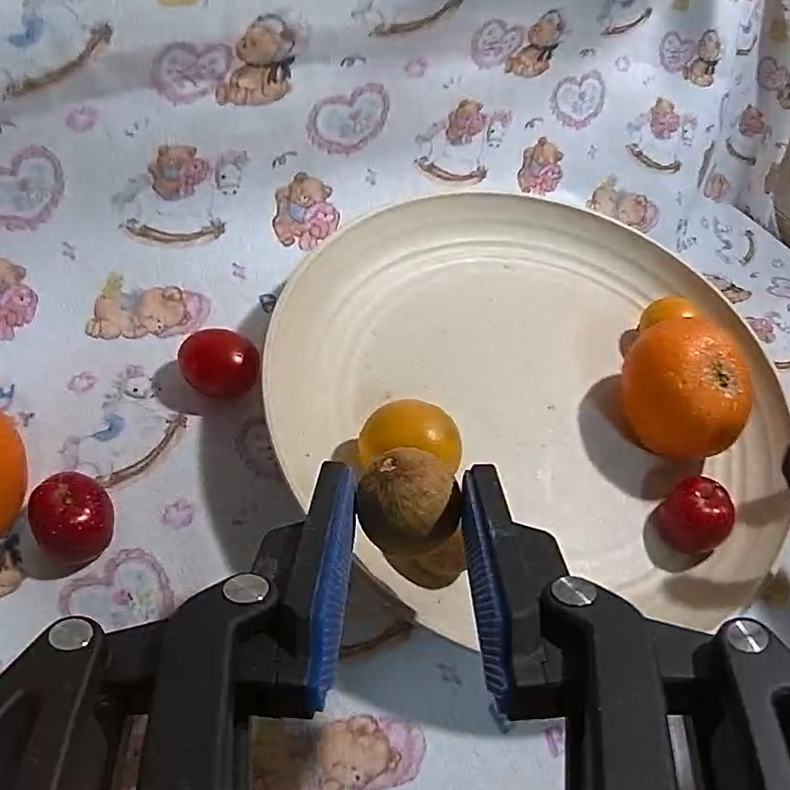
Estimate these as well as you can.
- Would rotating the camera to the right push the red fruit @ (71, 515) further from the centre of view?
- Yes.
- In a left-right flipped copy of this picture, which side would the small brown round fruit @ (406, 494) be on relative to the red fruit @ (71, 515), left or right?
- Left.
